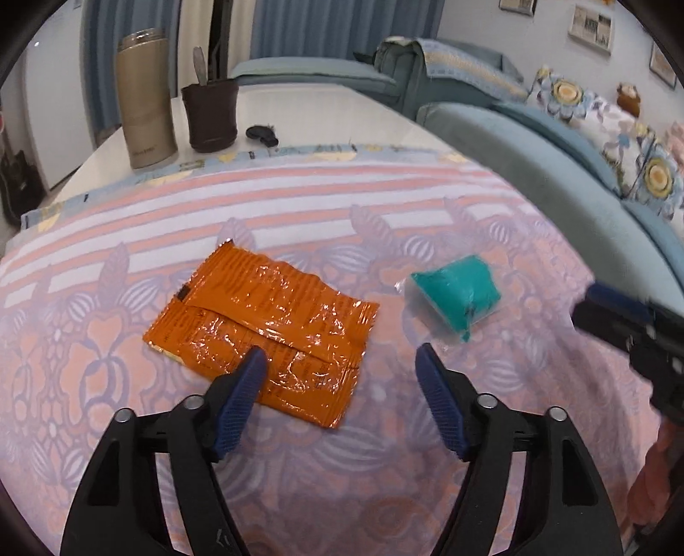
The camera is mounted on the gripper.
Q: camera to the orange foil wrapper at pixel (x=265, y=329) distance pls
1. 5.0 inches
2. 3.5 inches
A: 1. 5.0 inches
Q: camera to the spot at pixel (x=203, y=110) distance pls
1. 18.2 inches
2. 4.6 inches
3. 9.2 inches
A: 3. 9.2 inches
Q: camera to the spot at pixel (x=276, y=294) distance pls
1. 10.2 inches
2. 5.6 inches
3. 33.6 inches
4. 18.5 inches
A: 2. 5.6 inches
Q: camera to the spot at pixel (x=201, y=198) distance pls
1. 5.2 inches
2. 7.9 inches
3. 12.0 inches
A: 2. 7.9 inches
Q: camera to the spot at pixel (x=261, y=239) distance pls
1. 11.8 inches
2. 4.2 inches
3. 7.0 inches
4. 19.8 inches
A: 3. 7.0 inches
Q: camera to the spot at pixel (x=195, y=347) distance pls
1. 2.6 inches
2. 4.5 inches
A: 2. 4.5 inches
